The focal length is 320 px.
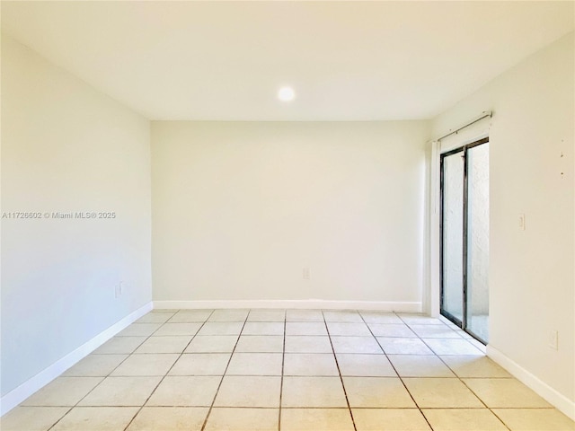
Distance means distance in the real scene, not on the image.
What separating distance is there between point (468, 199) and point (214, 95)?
2.57m

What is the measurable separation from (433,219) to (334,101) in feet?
5.61

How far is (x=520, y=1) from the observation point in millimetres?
1591

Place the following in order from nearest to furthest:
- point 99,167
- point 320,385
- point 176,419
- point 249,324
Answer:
point 176,419, point 320,385, point 99,167, point 249,324

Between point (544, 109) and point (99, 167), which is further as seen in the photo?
point (99, 167)

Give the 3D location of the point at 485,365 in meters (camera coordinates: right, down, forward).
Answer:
(1.52, 1.15, 2.49)

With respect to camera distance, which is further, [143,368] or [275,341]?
[275,341]

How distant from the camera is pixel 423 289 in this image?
149 inches

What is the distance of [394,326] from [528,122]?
2158 mm

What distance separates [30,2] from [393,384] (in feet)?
9.96

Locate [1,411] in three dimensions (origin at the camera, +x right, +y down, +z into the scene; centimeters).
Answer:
(-164, 113, 186)

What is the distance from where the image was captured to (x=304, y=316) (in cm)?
361

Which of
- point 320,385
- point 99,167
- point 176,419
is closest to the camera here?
point 176,419

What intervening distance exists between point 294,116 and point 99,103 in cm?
188

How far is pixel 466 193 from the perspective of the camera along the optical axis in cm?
311

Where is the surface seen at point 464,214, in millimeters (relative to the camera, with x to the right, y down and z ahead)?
(1727, -13, 3158)

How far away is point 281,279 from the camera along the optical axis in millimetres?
3887

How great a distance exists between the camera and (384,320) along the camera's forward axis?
3504 millimetres

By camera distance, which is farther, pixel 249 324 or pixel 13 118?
pixel 249 324

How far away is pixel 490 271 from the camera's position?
2.59 metres

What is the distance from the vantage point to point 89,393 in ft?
6.90

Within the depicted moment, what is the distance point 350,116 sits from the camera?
3578 mm

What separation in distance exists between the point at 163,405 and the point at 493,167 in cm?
288
